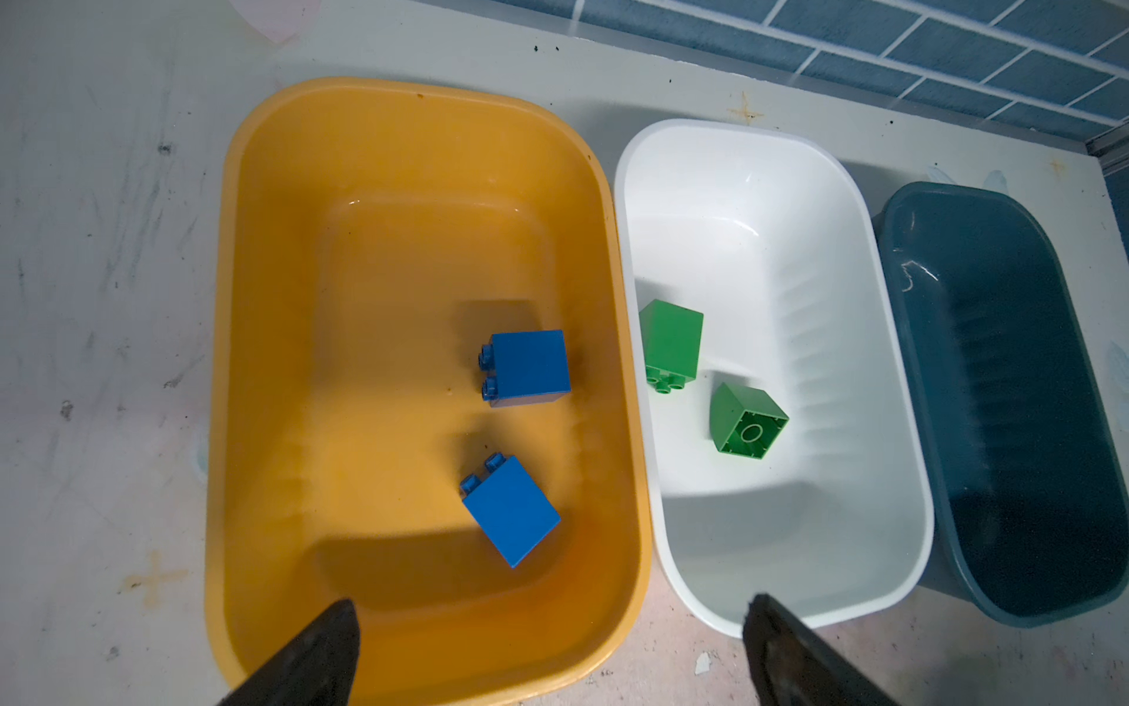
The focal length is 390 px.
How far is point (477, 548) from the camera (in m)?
0.21
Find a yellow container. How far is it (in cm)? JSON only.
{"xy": [417, 216], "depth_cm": 23.4}
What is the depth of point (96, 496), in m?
0.18
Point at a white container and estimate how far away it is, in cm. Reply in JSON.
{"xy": [747, 236], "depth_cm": 28.4}
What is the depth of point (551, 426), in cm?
23.3
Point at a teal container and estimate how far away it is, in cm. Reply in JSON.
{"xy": [1005, 339], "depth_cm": 28.0}
